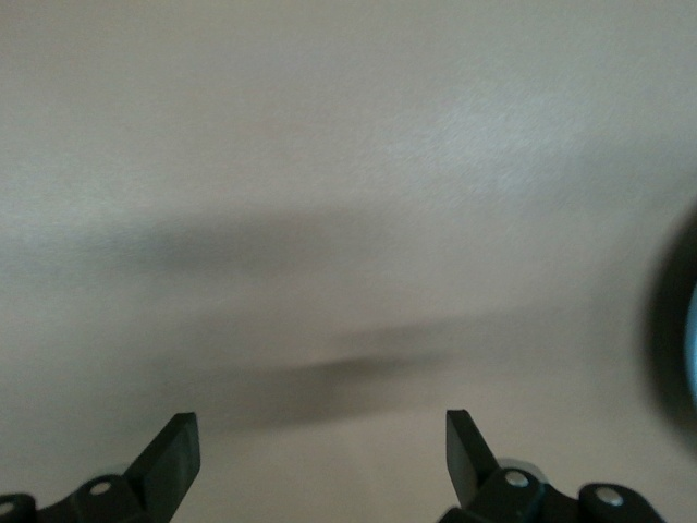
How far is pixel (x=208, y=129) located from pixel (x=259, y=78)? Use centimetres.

3.5 cm.

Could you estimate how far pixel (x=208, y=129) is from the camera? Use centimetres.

20.7 cm.

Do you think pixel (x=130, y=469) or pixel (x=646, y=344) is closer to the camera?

Pixel (x=130, y=469).

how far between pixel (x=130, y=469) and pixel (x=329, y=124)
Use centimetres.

16.3 cm.

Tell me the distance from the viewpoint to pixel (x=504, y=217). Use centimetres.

21.4 cm.

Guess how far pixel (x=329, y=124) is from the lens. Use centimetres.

20.7 cm.

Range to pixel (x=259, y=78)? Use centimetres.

20.4 cm.

